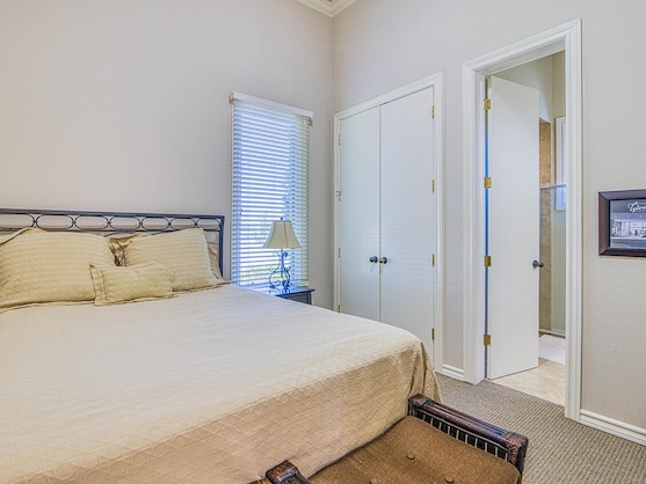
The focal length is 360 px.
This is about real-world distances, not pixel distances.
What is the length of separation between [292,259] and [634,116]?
2.81 m

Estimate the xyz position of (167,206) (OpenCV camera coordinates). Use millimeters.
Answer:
(-1255, -285, 2905)

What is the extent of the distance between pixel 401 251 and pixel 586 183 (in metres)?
1.47

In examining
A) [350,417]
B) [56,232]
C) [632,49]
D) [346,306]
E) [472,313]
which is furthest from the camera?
[346,306]

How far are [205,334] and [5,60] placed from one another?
2308mm

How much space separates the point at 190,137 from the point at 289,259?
146 cm

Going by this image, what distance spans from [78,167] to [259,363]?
223cm

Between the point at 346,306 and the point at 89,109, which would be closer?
the point at 89,109

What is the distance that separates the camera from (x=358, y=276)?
3.68 m

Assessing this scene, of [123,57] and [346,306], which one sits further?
[346,306]

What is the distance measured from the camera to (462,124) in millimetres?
2759

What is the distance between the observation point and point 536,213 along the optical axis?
3.11 meters

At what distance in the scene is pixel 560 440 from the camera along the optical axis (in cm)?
200

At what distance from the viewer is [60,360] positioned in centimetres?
116

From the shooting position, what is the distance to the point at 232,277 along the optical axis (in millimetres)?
3279

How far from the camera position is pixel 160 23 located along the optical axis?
284 cm

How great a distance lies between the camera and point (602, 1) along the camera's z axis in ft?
6.66

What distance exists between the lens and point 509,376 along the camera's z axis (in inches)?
116

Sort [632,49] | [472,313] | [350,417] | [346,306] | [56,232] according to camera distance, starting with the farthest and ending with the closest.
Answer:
[346,306] > [472,313] > [56,232] > [632,49] > [350,417]

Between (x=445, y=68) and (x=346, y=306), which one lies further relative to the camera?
(x=346, y=306)

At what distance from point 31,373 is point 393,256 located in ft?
8.92

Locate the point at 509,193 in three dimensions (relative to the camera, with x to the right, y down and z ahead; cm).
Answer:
(153, -39, 292)

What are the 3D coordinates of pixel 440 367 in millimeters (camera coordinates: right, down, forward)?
(967, 1039, 2951)
